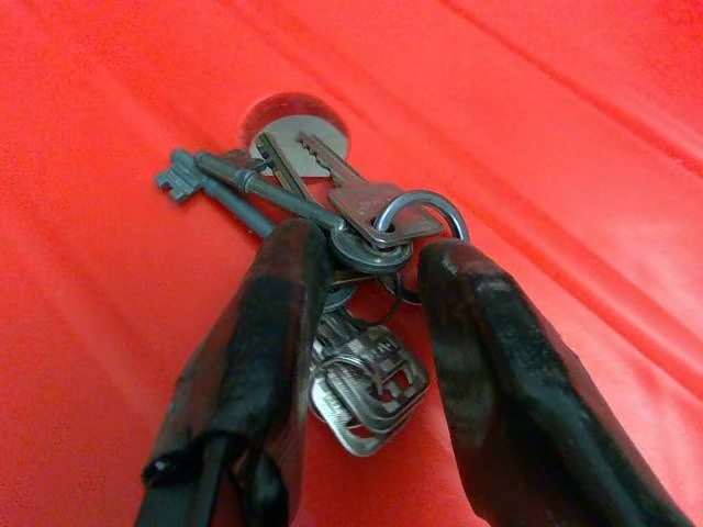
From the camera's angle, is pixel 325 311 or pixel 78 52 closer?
pixel 325 311

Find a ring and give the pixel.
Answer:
[446, 209]

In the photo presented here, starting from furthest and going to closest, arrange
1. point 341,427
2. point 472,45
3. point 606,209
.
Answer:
1. point 472,45
2. point 606,209
3. point 341,427

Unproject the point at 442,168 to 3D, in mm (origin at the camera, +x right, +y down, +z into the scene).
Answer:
(26, -25, 124)

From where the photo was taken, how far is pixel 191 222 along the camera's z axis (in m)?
0.118

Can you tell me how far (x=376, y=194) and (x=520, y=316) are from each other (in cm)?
5.8

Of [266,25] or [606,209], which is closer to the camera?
[606,209]

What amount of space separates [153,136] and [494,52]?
106 millimetres

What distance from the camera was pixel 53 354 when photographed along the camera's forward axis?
0.106 metres

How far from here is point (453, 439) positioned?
76 mm

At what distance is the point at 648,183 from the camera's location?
0.120 m

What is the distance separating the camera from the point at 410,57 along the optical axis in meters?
0.137

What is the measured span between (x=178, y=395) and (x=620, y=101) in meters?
0.140

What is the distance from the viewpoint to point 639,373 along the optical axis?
0.102 meters

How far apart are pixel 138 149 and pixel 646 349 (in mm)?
142

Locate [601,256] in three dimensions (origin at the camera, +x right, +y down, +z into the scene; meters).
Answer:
(0.065, -0.001, 0.113)

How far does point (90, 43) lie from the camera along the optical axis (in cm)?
14.0

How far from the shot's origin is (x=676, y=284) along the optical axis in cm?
10.9
